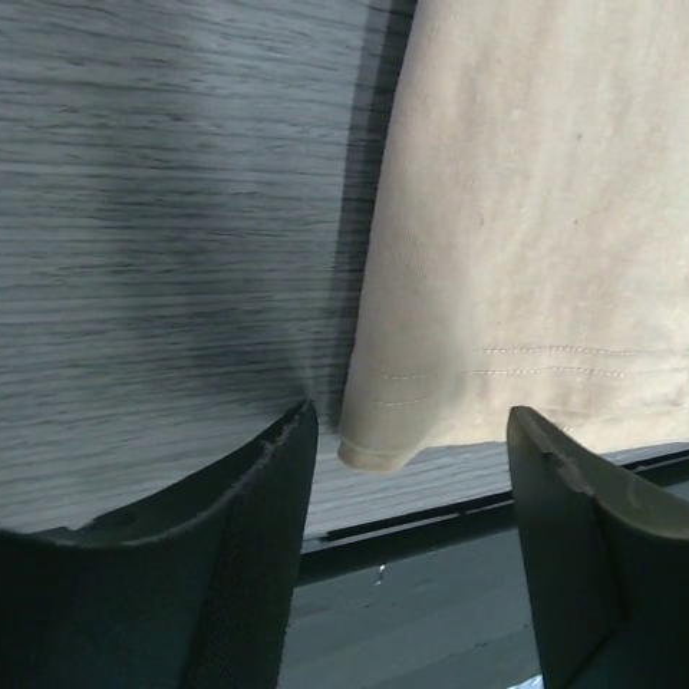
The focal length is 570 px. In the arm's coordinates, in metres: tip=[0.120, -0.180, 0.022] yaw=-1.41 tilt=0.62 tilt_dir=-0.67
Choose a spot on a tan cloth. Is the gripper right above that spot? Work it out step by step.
Tan cloth: at (622, 180)
Going straight down, the gripper lands at: (402, 402)
Offset right in the image: about 0.071 m
Offset up in the image: about 0.053 m
Image right, in the arm's axes = (cos(yaw), sin(yaw)) = (cos(-1.41), sin(-1.41)) = (0.160, -0.987)
Image up, in the arm's axes = (-sin(yaw), cos(yaw)) = (0.987, 0.160)
Move = offset right * image right + offset up * image up = 0.071 * (0.160, -0.987) + 0.053 * (0.987, 0.160) = (0.064, -0.062) m
Target = tip + move = (0.120, -0.180) + (0.064, -0.062) = (0.184, -0.242) m
Distance to move = sqrt(0.064^2 + (-0.062)^2) = 0.089 m
Lined up (within 0.02 m)? 0.089 >= 0.02, so no
